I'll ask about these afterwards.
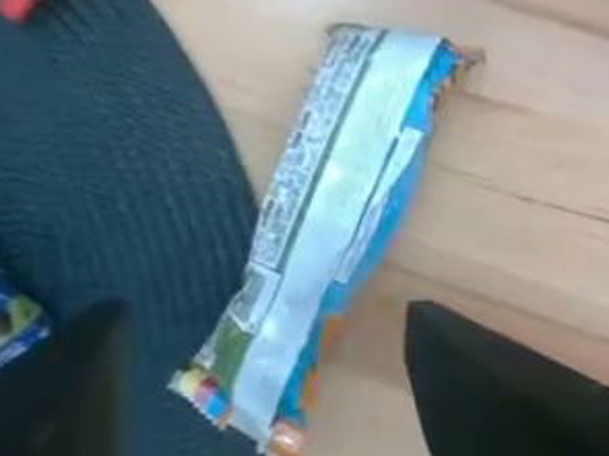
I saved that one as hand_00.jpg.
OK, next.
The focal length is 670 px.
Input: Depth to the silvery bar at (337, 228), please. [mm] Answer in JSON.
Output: {"value_mm": 171}
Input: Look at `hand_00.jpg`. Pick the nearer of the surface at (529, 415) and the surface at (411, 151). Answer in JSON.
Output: {"value": "surface at (529, 415)"}
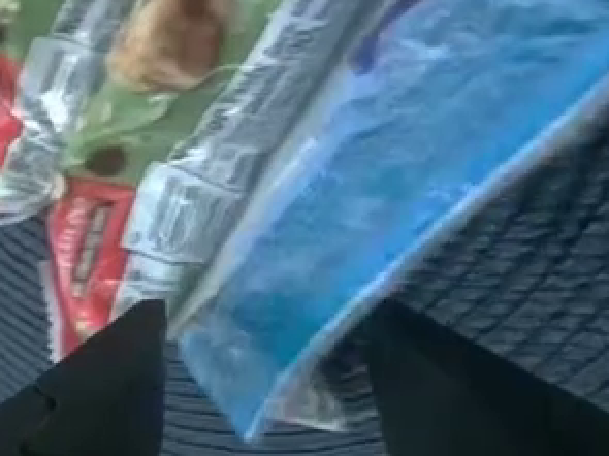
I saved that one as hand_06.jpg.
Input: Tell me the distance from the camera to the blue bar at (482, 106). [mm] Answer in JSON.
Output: {"value_mm": 92}
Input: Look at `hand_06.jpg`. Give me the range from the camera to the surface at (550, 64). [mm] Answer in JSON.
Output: {"value_mm": 88}
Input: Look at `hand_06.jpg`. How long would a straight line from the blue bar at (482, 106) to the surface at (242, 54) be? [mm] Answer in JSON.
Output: {"value_mm": 35}
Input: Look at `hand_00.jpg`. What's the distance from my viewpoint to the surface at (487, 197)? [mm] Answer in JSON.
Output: {"value_mm": 196}
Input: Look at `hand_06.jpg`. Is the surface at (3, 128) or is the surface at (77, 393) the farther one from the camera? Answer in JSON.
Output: {"value": "surface at (3, 128)"}
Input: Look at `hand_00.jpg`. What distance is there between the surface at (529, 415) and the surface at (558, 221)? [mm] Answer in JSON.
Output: {"value_mm": 128}
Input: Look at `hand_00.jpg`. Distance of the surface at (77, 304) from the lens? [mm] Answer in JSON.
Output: {"value_mm": 209}
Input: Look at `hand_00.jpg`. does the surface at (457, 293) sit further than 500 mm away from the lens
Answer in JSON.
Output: {"value": false}
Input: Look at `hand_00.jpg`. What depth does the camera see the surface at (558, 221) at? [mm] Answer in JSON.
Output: {"value_mm": 195}
